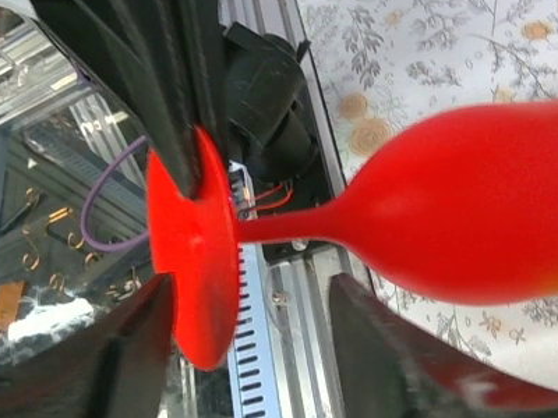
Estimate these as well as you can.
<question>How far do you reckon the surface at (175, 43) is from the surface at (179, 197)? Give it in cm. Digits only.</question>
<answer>4.8</answer>
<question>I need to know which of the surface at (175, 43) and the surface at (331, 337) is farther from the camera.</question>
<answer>surface at (331, 337)</answer>
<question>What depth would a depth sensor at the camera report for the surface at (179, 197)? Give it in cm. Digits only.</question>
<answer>16.2</answer>
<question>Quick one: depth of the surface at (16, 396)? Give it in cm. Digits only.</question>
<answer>6.4</answer>
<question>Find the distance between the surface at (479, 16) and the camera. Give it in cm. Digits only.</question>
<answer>50.0</answer>
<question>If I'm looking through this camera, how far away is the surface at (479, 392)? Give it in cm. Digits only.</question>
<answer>6.8</answer>
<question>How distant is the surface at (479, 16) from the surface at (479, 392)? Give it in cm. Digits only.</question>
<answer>49.9</answer>
